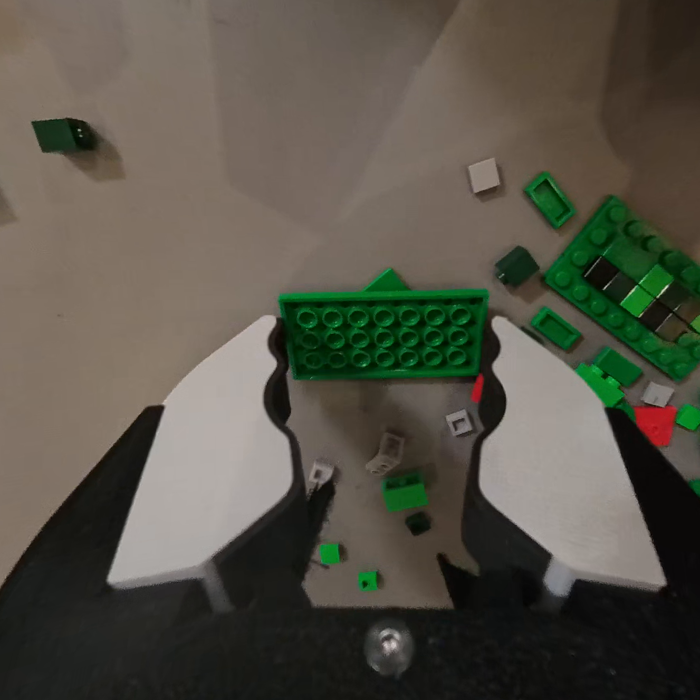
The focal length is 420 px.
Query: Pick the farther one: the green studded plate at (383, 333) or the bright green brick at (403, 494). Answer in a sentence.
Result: Of the green studded plate at (383, 333) and the bright green brick at (403, 494), the one with the larger depth is the bright green brick.
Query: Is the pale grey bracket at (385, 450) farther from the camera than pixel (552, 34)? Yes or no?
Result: yes
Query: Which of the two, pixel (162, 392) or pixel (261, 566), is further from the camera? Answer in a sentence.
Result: Comparing pixel (261, 566) and pixel (162, 392), the more distant object is pixel (162, 392).
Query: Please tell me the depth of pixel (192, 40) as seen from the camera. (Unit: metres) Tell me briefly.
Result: Pixel (192, 40) is at a depth of 0.119m.
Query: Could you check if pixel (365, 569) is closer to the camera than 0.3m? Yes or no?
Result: yes
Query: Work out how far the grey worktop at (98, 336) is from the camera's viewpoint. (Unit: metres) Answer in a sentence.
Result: The estimated depth of the grey worktop at (98, 336) from the camera is 0.153m.
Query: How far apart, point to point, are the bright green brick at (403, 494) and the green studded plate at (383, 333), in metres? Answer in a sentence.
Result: The distance separating the bright green brick at (403, 494) and the green studded plate at (383, 333) is roughly 0.065m.
